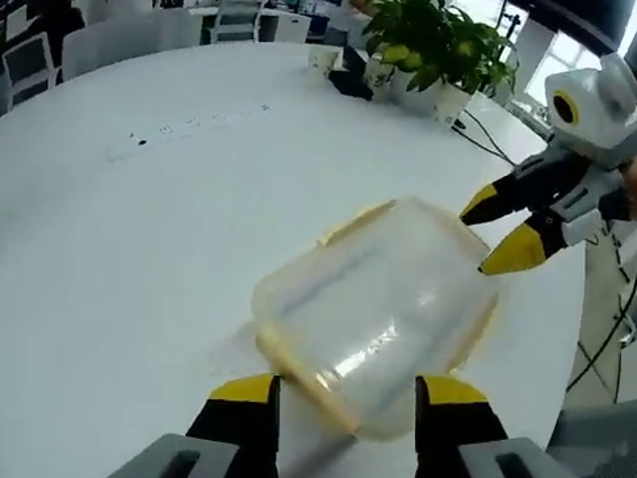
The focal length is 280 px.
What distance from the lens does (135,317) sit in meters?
0.17

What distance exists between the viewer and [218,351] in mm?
176

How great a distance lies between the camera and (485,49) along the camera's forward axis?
0.39 meters

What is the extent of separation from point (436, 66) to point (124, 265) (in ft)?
2.04

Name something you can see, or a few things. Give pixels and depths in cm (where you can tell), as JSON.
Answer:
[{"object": "round white table", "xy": [130, 226], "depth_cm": 22.3}, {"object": "clear plastic food container", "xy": [373, 315]}, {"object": "leafy potted plant", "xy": [439, 42], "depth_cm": 42.8}]

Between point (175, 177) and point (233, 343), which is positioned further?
point (175, 177)

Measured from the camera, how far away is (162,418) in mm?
133

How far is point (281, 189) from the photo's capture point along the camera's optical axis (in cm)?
29.9

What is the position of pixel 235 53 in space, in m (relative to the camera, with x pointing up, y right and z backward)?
(0.541, -0.258, -0.658)

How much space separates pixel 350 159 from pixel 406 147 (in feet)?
0.46

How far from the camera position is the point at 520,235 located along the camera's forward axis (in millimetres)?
149

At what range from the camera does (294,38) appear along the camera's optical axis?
8.308ft

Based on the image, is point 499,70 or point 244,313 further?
point 499,70

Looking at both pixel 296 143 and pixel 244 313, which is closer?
pixel 244 313

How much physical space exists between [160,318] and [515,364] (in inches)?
13.02

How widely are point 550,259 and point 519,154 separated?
0.52 metres

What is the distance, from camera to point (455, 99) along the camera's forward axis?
0.50 meters

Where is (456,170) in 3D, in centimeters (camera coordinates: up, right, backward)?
(12.7, 24.5, -44.5)
